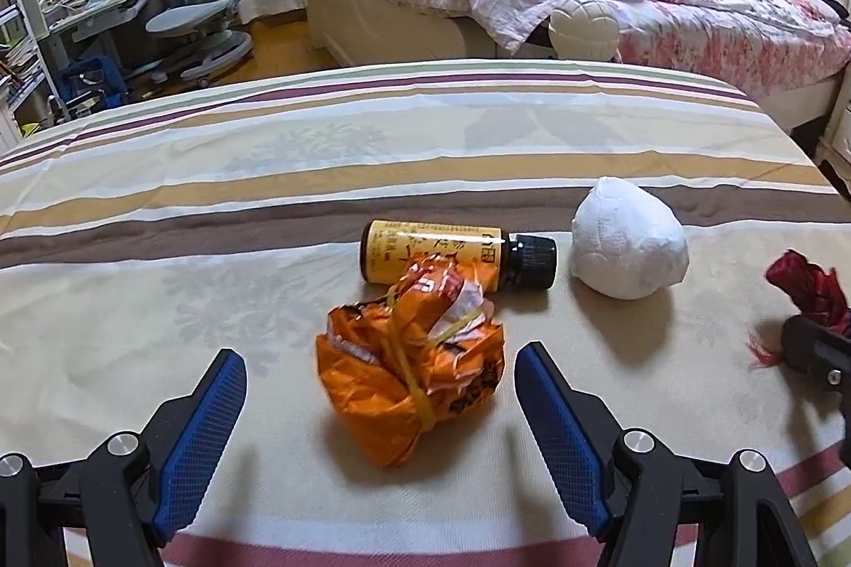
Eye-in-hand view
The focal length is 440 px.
1. In image coordinates where y increases downward, which object has the bigger y value: the orange wrapper or the yellow-labelled dark bottle at <525, 257>?
the orange wrapper
2. Treated as a south-up map, would the orange wrapper lie to the south of the yellow-labelled dark bottle at <525, 257>?
no
